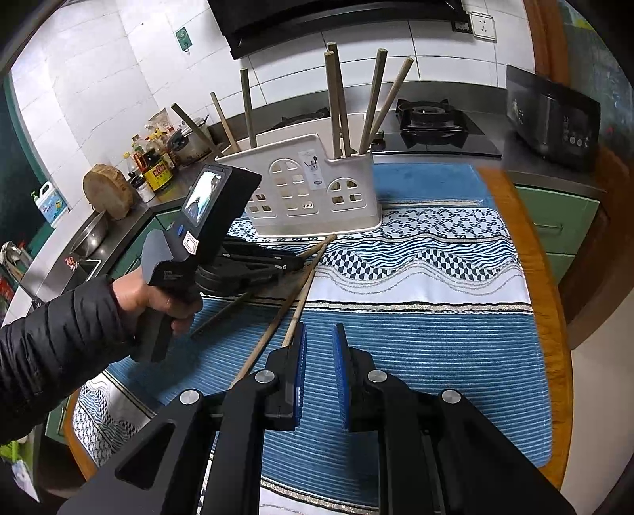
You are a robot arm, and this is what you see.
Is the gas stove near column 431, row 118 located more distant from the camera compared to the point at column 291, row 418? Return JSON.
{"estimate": true}
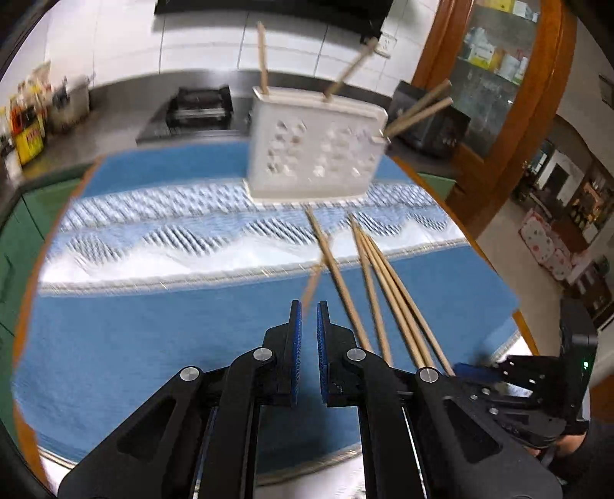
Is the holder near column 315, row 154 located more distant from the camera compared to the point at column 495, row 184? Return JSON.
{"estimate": false}
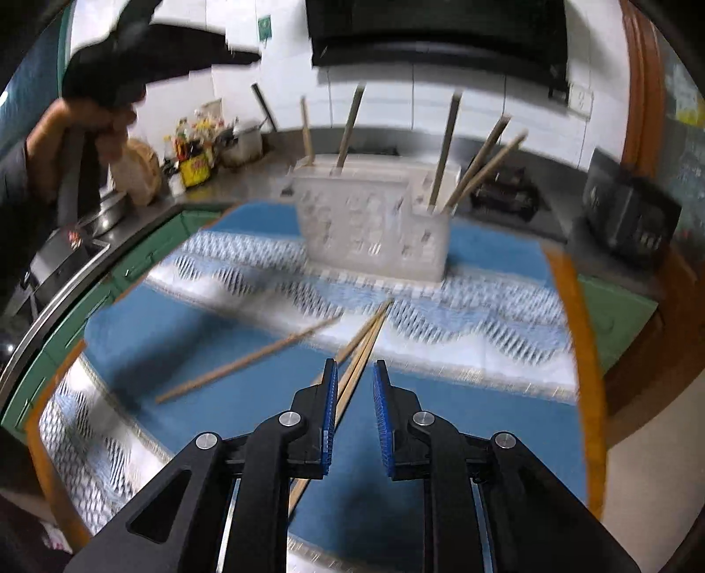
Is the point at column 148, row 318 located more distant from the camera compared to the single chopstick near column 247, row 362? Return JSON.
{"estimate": true}
